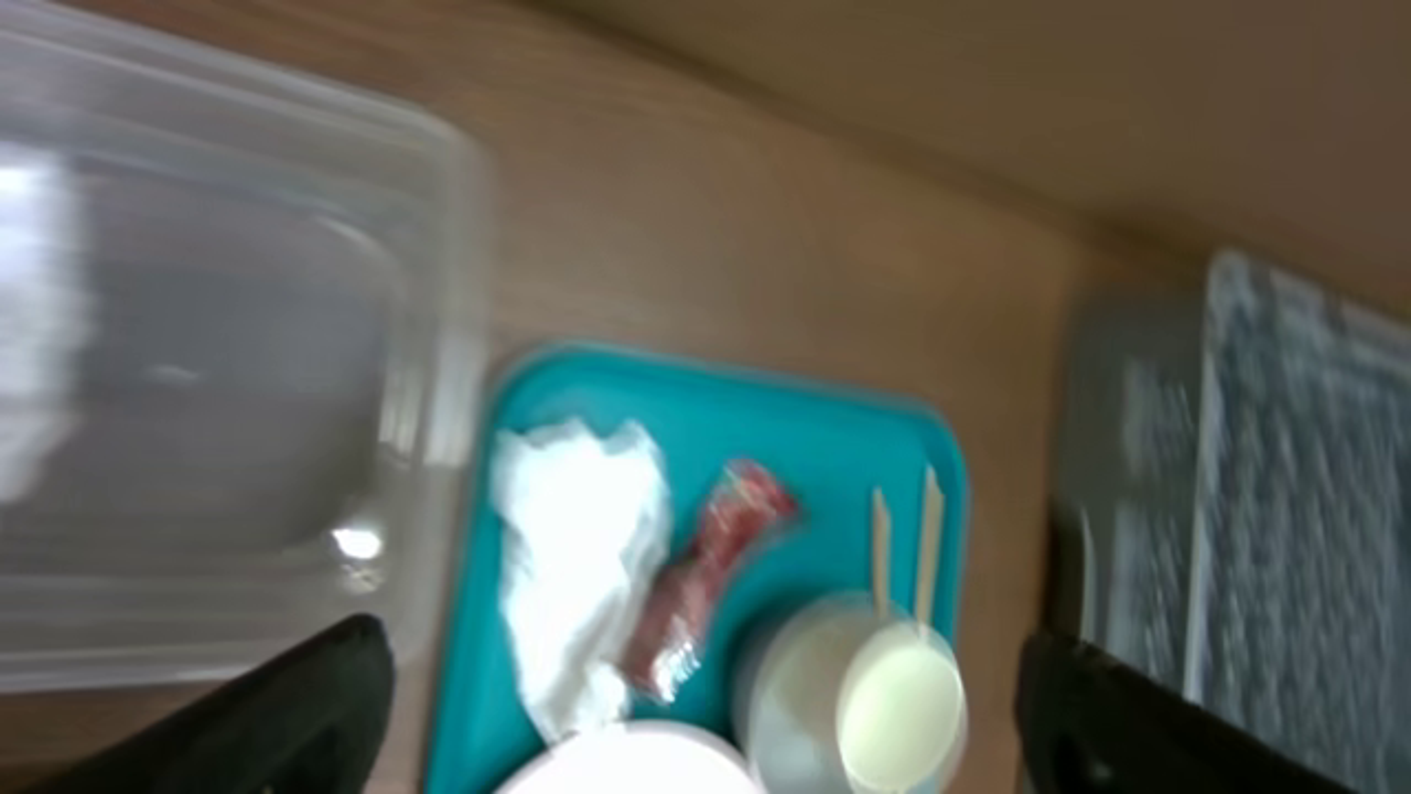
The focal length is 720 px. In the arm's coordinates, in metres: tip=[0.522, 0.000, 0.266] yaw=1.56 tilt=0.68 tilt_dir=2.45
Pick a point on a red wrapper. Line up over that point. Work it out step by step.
Red wrapper: pixel (752, 503)
Spot straight below the gripper: (444, 497)
Error right in the picture ≈ 0.165 m
Error up in the picture ≈ -0.007 m
Picture right, in the arm's axes = (cos(yaw), sin(yaw)) = (cos(1.56), sin(1.56)) = (0.011, 1.000)
Picture up, in the arm's axes = (-sin(yaw), cos(yaw)) = (-1.000, 0.011)
Move = error right * picture right + error up * picture up = 0.165 * (0.011, 1.000) + (-0.007) * (-1.000, 0.011) = (0.009, 0.165) m
Goal = tip + move = (0.522, 0.000) + (0.009, 0.165) = (0.531, 0.165) m
Distance to move = sqrt(0.009^2 + 0.165^2) = 0.165 m
Lined up before the move (within 0.02 m)? 0.165 >= 0.02, so no
